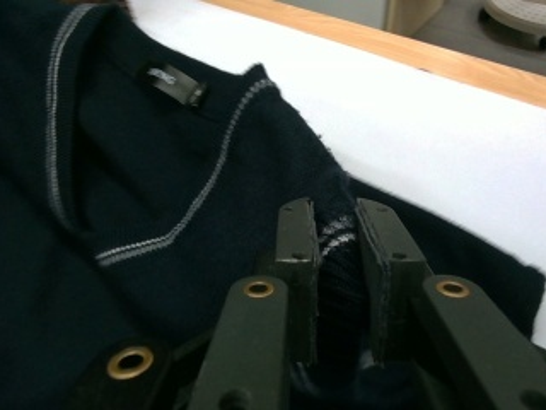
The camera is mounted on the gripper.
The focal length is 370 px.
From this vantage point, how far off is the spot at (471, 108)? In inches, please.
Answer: The camera is 13.2in from the spot at (471, 108).
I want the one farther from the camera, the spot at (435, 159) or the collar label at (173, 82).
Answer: The farther one is the spot at (435, 159).
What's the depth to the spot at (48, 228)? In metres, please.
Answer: Approximately 0.275m.
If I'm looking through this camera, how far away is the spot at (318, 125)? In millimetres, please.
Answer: About 339mm from the camera.
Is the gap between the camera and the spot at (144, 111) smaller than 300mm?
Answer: Yep
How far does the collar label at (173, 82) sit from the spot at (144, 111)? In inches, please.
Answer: It comes to 1.3in.
